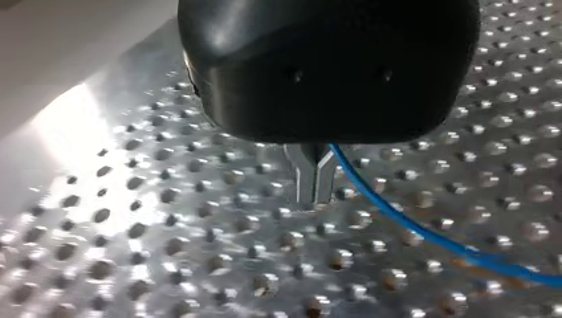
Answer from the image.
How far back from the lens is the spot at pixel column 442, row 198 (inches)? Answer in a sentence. Its depth is about 6.5 inches.
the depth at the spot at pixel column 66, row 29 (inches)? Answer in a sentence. The camera is 12.5 inches from the spot at pixel column 66, row 29.
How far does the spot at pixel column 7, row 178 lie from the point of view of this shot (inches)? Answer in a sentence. I'd say 7.8 inches.
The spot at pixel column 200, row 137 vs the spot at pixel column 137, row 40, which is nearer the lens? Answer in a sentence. The spot at pixel column 200, row 137 sits closer.
